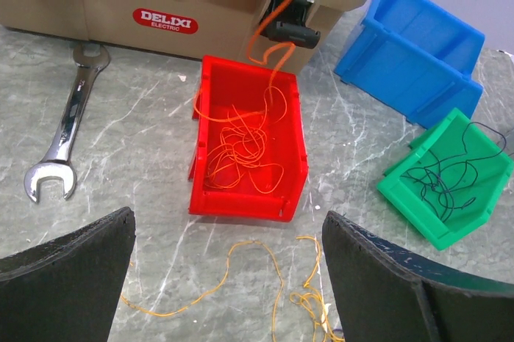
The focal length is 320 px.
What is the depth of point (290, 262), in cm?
38.0
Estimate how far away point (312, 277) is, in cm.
37.9
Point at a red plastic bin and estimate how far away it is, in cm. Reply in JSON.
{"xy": [234, 81], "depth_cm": 39.6}
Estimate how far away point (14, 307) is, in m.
0.07
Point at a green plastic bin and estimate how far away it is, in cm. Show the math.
Position in the image: (445, 202)
Edges: (411, 142), (488, 218)
Size in pixels = sqrt((488 - 411)^2 + (218 - 142)^2) = 108 px
Actual size ≈ 16.1 cm
Distance = focal length * actual size / size in pixels = 320 * 16.1 / 108 = 47.7 cm
